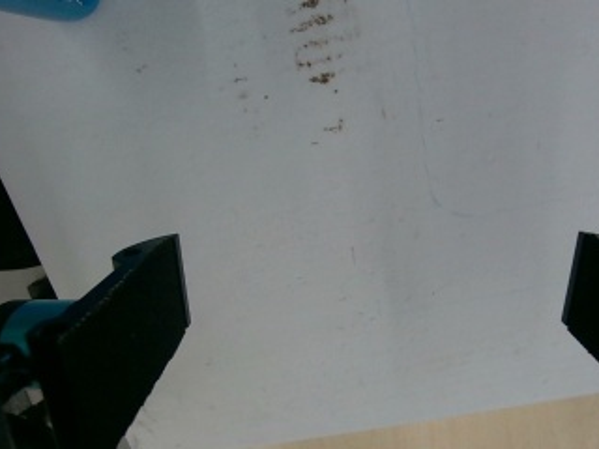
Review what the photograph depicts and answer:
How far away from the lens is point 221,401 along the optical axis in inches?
14.41

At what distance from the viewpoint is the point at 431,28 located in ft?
0.836

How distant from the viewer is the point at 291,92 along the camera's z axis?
273 millimetres

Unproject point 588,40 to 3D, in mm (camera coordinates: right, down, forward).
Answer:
(190, -122, 252)

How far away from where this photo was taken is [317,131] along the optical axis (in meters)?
0.281

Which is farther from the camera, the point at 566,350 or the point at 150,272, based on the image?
the point at 566,350

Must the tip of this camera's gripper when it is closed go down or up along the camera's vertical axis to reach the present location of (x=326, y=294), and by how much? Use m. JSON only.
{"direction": "down", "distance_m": 0.050}

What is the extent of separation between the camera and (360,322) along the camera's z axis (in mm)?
332

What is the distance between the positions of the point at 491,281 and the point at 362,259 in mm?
107

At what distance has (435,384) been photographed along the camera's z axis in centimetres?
35.2

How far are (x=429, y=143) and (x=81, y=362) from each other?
0.261 m

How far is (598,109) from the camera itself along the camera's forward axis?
0.874 ft

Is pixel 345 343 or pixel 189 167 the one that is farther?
pixel 345 343

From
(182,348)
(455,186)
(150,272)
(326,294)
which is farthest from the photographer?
(182,348)

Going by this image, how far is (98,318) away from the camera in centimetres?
6.9

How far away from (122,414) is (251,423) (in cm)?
33.4

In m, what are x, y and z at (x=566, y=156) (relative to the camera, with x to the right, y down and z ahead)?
(0.193, -0.050, 0.278)

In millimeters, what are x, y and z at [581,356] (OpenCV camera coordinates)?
(247, 116, 337)

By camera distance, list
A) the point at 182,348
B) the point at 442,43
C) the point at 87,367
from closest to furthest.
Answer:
1. the point at 87,367
2. the point at 442,43
3. the point at 182,348

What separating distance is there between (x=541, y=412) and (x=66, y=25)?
0.509 m

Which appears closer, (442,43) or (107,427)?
(107,427)

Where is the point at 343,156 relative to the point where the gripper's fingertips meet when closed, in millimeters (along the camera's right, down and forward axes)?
(14, -55, 174)

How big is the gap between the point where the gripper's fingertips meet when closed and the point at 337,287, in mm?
215

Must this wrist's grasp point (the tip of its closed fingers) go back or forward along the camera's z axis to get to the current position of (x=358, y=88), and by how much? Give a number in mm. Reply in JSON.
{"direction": "forward", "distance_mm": 158}

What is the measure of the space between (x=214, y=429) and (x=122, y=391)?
1.129 feet

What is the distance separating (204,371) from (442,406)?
0.215 m

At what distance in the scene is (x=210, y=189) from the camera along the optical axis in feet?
0.980
